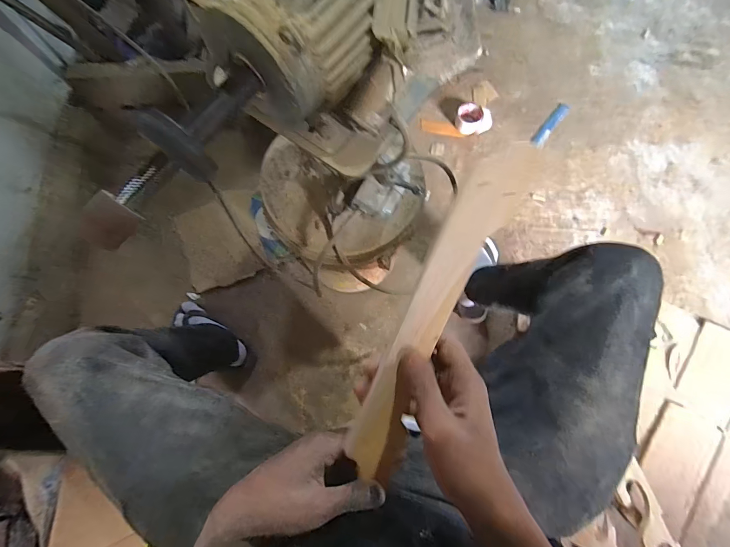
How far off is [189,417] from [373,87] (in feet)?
1.32

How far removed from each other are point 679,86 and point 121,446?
165.3 cm

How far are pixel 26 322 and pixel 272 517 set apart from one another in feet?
2.67

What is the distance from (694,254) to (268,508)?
1196mm

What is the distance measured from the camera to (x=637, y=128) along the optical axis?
101.6cm

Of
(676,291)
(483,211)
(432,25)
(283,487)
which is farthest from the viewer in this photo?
(432,25)

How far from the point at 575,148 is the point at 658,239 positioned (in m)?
0.34

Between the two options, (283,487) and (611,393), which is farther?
(611,393)

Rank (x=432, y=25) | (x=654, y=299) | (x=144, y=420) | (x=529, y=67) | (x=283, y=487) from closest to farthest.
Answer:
1. (x=283, y=487)
2. (x=144, y=420)
3. (x=654, y=299)
4. (x=432, y=25)
5. (x=529, y=67)

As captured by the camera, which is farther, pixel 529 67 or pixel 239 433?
pixel 529 67

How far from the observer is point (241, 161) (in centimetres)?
107.2

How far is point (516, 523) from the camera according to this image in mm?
222

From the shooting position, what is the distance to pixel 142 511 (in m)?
0.34

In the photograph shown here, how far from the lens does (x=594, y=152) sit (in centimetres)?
99.5

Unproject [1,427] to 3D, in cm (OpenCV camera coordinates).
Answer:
(-67.1, 28.4, 61.2)

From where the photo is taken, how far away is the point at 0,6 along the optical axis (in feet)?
2.29

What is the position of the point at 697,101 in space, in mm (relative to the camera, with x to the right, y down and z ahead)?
(1043, -541, 1041)

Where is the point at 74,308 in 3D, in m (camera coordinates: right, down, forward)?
(-0.681, 0.082, 0.776)

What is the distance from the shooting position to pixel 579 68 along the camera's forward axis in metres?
1.09

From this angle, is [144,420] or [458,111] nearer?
[144,420]

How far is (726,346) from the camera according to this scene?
825 millimetres

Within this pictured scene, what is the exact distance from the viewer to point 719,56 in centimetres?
111.4

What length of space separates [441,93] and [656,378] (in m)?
1.00
